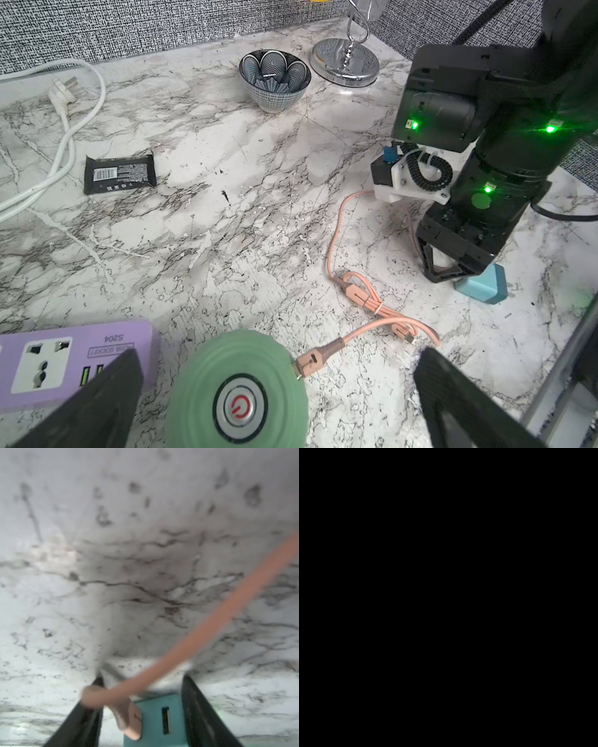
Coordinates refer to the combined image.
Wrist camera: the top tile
Input: What's the straight-line gap from fingertip to the mint-green cordless meat grinder at (237, 394)? Reply in plain English.
Output: Looks like 7.0 centimetres.
Input: Right or left: which way to slide the gripper toward the purple power strip at (9, 373)? Reply in plain English.
Output: Hmm, left.
Input: Approach-axis distance from fingertips to the purple power strip at (9, 373), please. Reply in plain English.
Output: Close to 6.7 centimetres.
Input: I'm the arm. In my wrist camera, how far is the purple power strip at (9, 373) above or below where I'm pointing? Reply in plain English.
Output: Shift 10.7 centimetres down to line up.
